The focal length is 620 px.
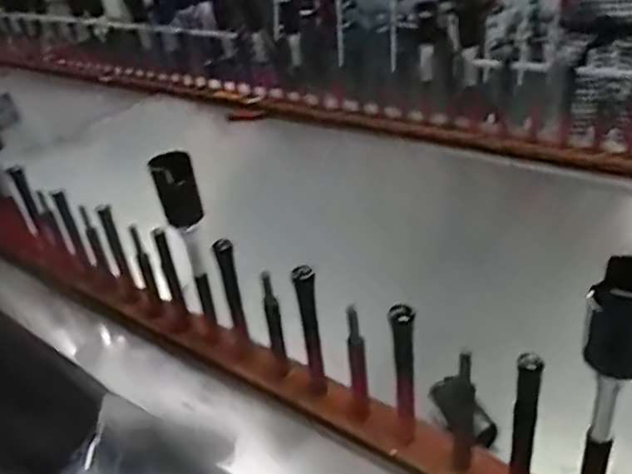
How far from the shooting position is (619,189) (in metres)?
1.00

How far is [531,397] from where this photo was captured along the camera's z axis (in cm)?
44.9

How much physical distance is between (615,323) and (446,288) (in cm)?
93.5

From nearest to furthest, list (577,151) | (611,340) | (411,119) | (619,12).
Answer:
(611,340), (577,151), (411,119), (619,12)

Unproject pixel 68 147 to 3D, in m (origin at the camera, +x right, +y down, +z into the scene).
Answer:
(-0.596, -0.215, 1.486)

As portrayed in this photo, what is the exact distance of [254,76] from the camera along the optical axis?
4.741 feet

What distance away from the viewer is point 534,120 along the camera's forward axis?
3.522 ft

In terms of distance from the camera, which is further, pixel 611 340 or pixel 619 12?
pixel 619 12

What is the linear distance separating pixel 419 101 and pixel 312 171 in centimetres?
28.2

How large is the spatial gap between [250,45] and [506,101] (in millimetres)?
596

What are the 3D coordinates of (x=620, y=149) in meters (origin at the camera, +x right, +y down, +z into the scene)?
(0.484, -0.139, 0.980)

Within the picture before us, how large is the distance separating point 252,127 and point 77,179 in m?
0.42

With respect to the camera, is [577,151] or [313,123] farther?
[313,123]

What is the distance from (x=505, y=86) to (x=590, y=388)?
55.2 cm

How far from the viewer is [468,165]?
1.20 metres

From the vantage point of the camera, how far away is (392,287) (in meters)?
1.30

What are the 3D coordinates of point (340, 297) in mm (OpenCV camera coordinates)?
(52, 128, 1305)

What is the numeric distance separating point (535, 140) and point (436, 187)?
0.22m

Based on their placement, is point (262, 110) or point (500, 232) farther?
point (262, 110)

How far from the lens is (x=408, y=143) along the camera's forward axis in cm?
122.6

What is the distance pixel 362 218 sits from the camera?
128.0 cm

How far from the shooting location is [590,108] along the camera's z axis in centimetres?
100.7

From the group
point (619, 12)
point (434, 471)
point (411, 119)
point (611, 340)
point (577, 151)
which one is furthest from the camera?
point (619, 12)
